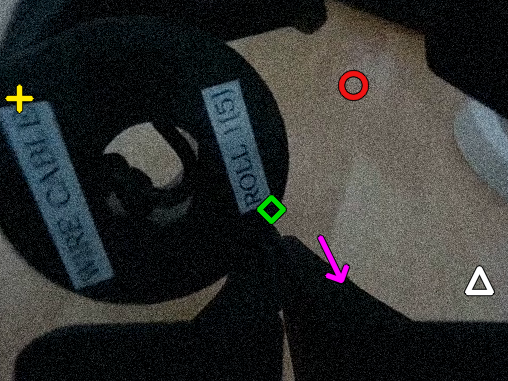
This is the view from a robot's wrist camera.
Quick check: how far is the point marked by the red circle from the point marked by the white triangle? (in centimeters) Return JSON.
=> {"value_cm": 16.0}
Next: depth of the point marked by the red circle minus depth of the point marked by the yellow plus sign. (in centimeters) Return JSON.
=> {"value_cm": 19.1}
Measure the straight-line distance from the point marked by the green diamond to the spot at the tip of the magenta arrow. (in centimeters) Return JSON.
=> {"value_cm": 3.0}
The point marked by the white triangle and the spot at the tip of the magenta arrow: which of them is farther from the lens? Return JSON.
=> {"value": "point marked by the white triangle"}
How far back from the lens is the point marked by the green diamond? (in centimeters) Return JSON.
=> {"value_cm": 9.7}
